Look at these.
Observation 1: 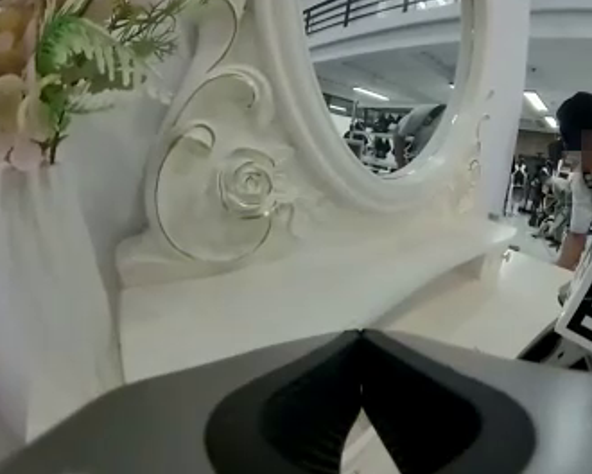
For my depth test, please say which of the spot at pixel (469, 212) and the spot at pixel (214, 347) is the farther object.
the spot at pixel (469, 212)

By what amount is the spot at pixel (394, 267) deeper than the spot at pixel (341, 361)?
9.4 inches

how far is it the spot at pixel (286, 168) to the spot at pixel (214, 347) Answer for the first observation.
7.2 inches

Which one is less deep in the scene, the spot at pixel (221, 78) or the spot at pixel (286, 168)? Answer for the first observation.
the spot at pixel (221, 78)

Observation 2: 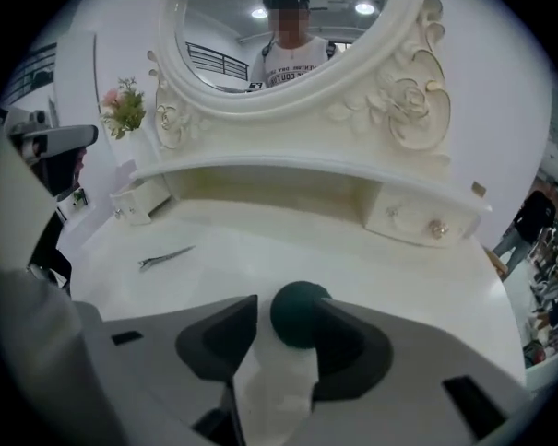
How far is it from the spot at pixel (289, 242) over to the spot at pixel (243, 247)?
2.2 inches

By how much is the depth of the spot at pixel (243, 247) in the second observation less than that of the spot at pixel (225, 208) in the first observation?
3.4 inches

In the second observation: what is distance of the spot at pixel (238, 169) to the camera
11.6 inches

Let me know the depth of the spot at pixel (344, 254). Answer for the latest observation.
5.8 inches

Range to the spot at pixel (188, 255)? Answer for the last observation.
6.4 inches

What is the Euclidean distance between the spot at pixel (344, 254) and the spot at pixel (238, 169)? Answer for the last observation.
10.7 inches

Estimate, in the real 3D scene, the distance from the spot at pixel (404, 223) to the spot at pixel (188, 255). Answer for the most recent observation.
11.1 inches

